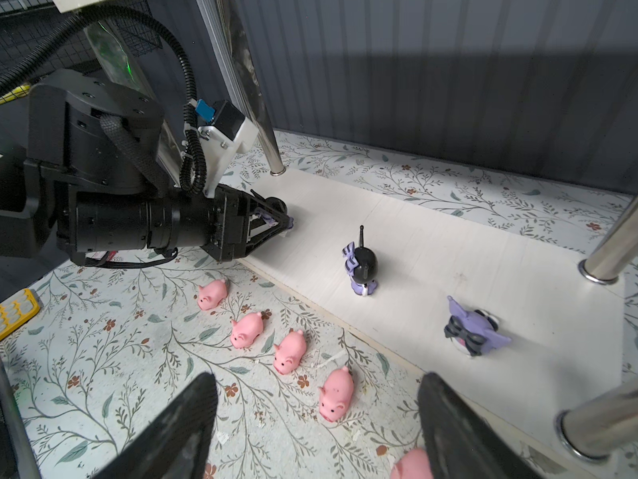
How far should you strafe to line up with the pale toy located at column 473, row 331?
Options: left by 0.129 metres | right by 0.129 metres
right by 0.129 metres
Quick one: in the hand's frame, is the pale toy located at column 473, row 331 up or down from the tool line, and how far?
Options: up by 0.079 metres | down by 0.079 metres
down by 0.079 metres
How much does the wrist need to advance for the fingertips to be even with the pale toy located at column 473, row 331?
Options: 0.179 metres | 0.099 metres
0.099 metres
